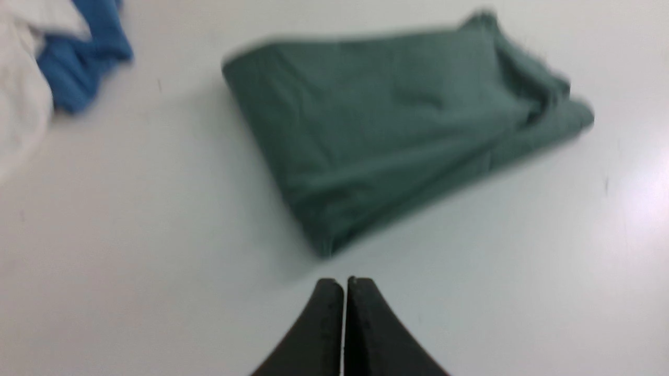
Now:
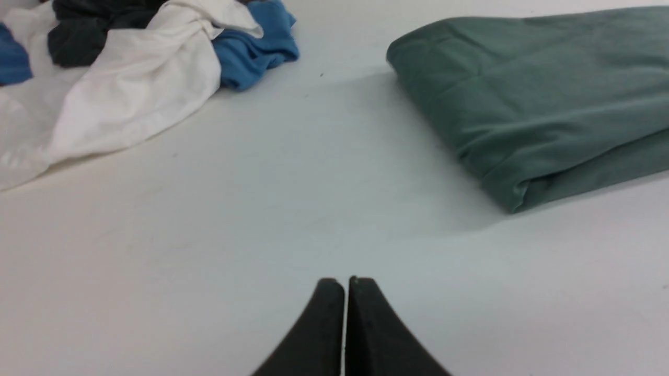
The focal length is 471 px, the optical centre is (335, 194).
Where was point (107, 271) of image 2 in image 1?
out of view
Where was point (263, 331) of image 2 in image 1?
out of view
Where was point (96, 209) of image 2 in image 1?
out of view
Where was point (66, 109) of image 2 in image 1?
out of view
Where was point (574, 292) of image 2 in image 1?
hidden
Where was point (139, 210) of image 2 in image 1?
out of view
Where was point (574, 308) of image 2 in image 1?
hidden
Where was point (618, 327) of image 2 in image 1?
hidden
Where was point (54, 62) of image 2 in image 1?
out of view
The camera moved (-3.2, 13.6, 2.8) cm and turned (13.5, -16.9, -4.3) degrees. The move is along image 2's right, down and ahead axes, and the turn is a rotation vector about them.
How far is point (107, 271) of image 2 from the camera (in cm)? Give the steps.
Match in image 1: out of view, so can't triangulate
Depth by eye ≈ 36.2 cm
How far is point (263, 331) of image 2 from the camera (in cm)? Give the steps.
Match in image 1: out of view, so can't triangulate
Depth by eye ≈ 30.9 cm
